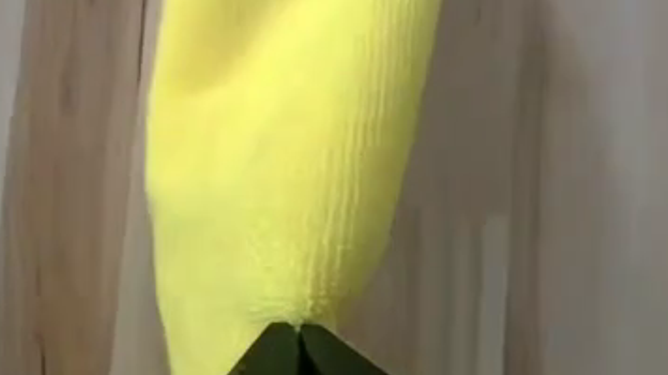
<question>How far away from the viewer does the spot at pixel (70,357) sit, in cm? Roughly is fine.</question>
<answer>19</answer>
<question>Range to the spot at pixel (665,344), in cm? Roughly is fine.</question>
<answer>22</answer>
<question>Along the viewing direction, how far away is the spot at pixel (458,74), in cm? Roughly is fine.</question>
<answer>23</answer>
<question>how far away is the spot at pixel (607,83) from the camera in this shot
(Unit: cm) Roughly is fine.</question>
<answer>23</answer>
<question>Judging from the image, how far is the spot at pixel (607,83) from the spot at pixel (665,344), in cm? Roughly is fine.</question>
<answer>9</answer>
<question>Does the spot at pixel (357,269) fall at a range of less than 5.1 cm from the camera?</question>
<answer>no</answer>
